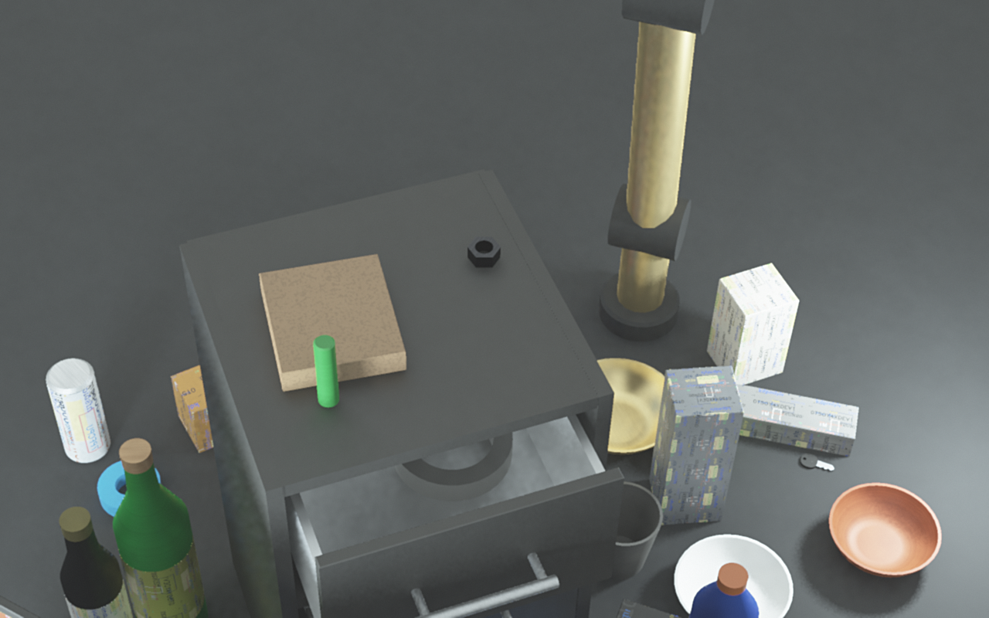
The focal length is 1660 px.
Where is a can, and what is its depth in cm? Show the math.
Position in the image: (78, 410)
Edge pixels: (55, 416), (101, 405)
Size in the image = sqrt((101 - 55)**2 + (416 - 405)**2) = 47 px
Real size ~ 5.2 cm
Depth = focal length * real size / size in the image = 1660 * 5.2 / 47 = 183.7 cm
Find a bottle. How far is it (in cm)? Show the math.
Position in the image: (90, 571)
Edge pixels: (60, 573), (116, 558)
Size in the image = sqrt((116 - 60)**2 + (573 - 558)**2) = 58 px
Real size ~ 5.6 cm
Depth = focal length * real size / size in the image = 1660 * 5.6 / 58 = 160.3 cm
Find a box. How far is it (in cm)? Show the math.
Position in the image: (334, 312)
Edge pixels: (271, 332), (393, 310)
Size in the image = sqrt((393 - 271)**2 + (332 - 310)**2) = 124 px
Real size ~ 10.5 cm
Depth = focal length * real size / size in the image = 1660 * 10.5 / 124 = 140.6 cm
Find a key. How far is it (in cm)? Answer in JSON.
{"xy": [813, 463], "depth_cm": 197.7}
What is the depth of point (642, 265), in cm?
203.1
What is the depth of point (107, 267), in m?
2.174
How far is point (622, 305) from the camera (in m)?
2.100
